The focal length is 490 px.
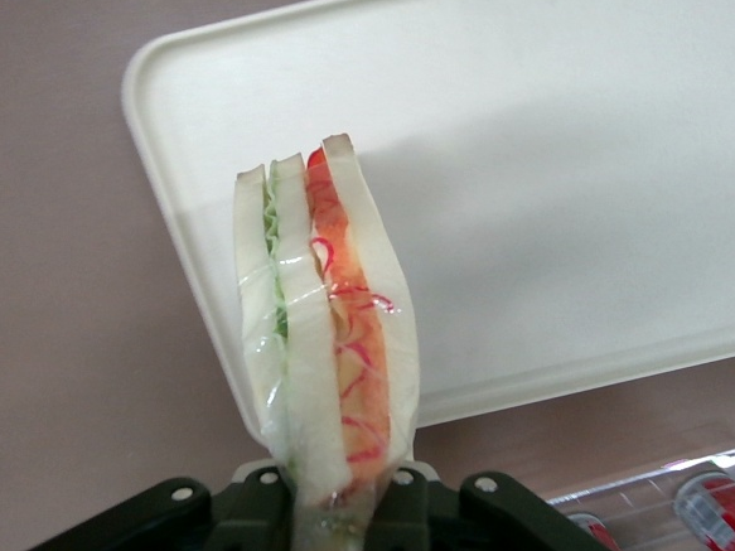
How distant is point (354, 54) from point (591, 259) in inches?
7.57

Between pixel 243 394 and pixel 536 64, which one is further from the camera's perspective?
pixel 243 394

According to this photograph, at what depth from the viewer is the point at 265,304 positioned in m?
0.140

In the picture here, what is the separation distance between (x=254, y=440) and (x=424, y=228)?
0.192 metres

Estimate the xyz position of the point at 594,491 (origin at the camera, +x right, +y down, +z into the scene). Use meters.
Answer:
(0.181, 0.172, 0.381)

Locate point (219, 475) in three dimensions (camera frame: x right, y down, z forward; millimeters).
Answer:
(-108, 147, 356)

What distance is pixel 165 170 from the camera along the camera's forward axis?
278 mm

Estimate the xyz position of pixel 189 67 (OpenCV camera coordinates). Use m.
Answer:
(-0.094, -0.111, 0.262)

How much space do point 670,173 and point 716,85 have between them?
0.173 ft

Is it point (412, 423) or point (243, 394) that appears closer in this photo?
point (412, 423)

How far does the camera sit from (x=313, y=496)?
108 millimetres

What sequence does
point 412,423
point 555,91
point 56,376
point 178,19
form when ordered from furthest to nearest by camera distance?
point 56,376, point 555,91, point 178,19, point 412,423

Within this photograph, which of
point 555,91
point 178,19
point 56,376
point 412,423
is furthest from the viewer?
point 56,376

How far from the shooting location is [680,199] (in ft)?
0.988

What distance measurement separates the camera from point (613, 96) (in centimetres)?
27.8

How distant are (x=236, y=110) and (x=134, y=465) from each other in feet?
0.846

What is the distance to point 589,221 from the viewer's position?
0.995 feet

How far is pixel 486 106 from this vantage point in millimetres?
277

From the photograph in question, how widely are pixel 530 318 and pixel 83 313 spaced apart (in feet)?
0.941

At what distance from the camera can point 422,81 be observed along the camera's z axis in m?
0.271

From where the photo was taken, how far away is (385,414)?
0.117m

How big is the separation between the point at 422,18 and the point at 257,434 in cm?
28.2

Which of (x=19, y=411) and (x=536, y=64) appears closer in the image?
(x=536, y=64)
